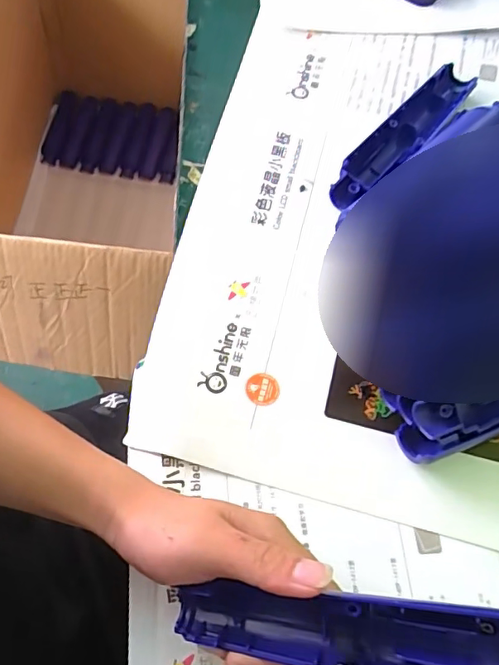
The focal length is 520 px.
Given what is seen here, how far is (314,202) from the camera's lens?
423 millimetres

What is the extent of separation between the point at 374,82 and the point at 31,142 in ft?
2.661

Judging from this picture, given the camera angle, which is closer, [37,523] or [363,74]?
[37,523]

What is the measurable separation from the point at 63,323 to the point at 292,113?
1.077 ft

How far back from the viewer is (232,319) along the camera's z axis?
14.37 inches

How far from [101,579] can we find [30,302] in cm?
33.3

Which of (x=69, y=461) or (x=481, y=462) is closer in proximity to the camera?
(x=69, y=461)

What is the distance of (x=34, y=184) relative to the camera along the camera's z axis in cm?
98.9

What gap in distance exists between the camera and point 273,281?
0.382 meters

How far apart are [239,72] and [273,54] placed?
3.3 centimetres

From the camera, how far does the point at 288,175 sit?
1.405ft

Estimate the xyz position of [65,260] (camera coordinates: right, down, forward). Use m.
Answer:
(-0.199, -0.074, 0.544)

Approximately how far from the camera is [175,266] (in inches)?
15.03

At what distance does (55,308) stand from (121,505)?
377mm

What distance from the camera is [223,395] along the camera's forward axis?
0.340 meters

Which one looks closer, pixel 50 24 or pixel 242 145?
pixel 242 145

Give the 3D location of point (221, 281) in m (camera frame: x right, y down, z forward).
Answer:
(-0.023, -0.034, 0.376)

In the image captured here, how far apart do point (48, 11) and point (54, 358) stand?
25.28 inches

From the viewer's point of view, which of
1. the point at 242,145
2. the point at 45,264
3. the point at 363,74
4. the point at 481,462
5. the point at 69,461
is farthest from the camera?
the point at 45,264

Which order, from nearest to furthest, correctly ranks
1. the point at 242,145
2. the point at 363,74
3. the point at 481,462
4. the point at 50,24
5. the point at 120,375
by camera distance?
the point at 481,462
the point at 242,145
the point at 363,74
the point at 120,375
the point at 50,24

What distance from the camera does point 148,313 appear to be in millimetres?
577

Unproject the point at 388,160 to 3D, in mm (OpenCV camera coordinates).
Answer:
(104, -131, 442)

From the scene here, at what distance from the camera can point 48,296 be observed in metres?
0.568
